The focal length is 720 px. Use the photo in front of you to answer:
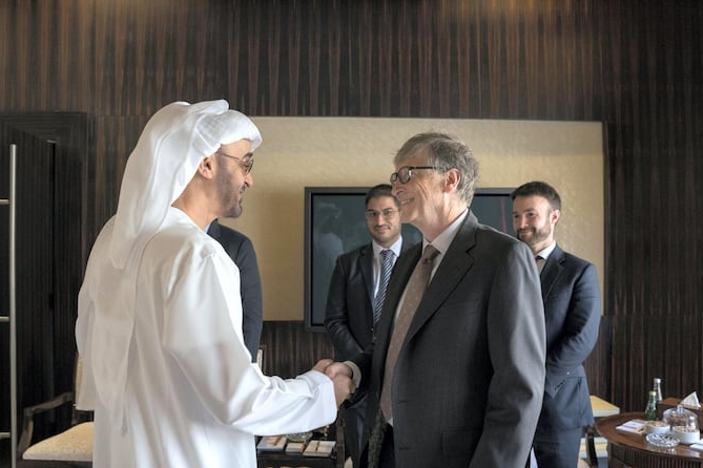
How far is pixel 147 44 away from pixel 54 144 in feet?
3.40

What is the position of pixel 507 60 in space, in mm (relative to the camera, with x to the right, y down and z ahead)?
(1217, -1361, 5666)

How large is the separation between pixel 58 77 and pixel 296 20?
73.2 inches

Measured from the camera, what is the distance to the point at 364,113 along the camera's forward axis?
220 inches

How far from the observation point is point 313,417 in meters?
1.91

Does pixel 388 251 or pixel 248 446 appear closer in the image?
pixel 248 446

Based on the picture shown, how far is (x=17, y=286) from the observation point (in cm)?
455

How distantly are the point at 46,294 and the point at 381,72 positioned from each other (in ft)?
9.78

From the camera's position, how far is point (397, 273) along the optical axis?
2339mm

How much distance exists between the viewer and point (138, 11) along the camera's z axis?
5.51 meters

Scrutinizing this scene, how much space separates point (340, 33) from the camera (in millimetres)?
5584

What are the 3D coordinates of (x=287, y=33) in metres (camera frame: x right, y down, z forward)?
(-0.50, -1.55, 5.57)

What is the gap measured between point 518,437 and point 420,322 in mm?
387

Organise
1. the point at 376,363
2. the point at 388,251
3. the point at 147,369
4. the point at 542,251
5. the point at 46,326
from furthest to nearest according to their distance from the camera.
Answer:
1. the point at 46,326
2. the point at 388,251
3. the point at 542,251
4. the point at 376,363
5. the point at 147,369

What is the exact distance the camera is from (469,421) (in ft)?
6.37

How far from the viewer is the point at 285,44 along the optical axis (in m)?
5.56

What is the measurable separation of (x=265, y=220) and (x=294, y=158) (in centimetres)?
53

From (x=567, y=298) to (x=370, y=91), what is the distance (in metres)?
2.75

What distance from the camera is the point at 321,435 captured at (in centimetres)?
393

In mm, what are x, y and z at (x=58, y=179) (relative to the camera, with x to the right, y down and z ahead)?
(-2153, -397, 5248)

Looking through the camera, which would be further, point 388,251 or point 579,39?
point 579,39

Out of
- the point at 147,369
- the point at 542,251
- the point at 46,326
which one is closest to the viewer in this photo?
the point at 147,369

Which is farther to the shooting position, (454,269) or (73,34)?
(73,34)
